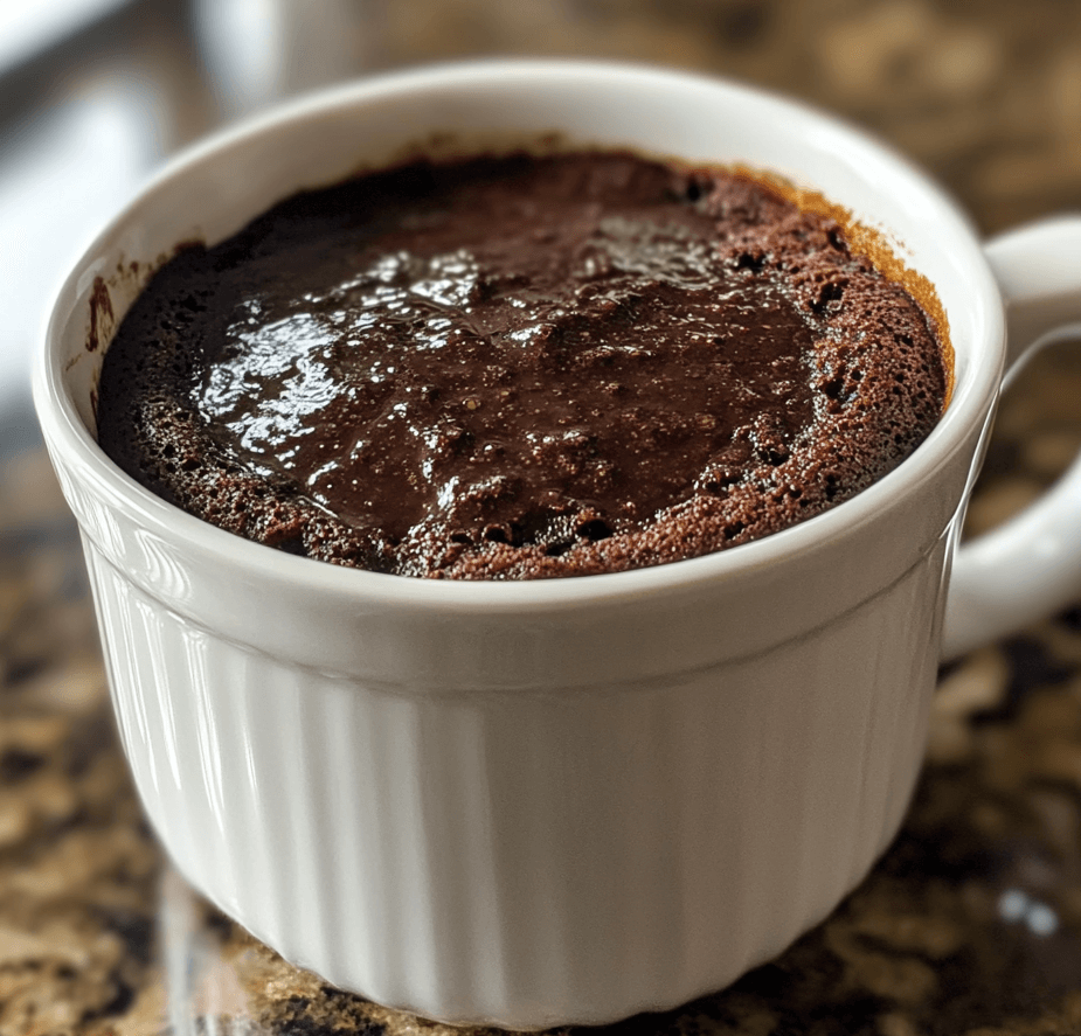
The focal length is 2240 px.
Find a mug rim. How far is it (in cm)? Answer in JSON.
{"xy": [517, 591], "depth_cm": 19.2}
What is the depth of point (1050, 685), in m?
0.285
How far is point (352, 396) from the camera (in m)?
0.228
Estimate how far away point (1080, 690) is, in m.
0.284
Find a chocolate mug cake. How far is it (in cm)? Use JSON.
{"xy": [519, 367], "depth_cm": 23.1}
